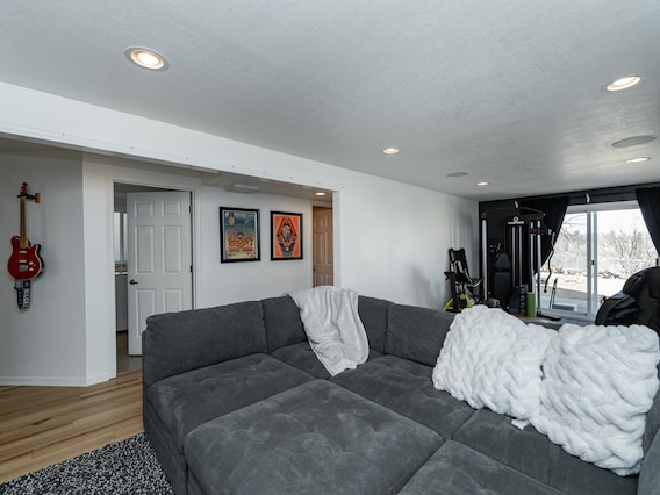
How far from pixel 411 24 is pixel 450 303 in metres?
4.58

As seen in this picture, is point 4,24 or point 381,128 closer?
point 4,24

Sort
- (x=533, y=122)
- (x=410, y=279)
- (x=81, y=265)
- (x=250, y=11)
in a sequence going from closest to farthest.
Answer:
(x=250, y=11)
(x=533, y=122)
(x=81, y=265)
(x=410, y=279)

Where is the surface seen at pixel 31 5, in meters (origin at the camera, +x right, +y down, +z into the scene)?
(-1.14, -0.93, 1.20)

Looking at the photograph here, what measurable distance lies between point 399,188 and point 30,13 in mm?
3929

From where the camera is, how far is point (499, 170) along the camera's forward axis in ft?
12.5

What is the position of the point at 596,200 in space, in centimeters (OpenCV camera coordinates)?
(449, -79, 523)

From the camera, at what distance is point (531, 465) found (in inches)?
48.1

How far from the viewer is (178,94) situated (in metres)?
1.90

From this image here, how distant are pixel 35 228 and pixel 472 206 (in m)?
6.80

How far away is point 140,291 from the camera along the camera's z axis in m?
3.72

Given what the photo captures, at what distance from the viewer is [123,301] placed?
4.72 m

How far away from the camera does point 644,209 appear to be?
4.71 meters

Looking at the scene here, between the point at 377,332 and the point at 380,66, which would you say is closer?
the point at 380,66

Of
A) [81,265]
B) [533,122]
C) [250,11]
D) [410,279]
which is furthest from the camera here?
[410,279]

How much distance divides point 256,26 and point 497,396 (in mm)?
2049

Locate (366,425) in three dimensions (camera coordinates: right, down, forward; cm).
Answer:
(17, 82, 144)

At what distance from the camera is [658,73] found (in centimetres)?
168

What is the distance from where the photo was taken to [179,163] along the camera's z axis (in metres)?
2.43

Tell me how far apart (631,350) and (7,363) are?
476 centimetres

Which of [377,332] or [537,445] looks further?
[377,332]

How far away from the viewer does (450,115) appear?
7.23ft

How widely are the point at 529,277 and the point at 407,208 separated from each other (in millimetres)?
3193
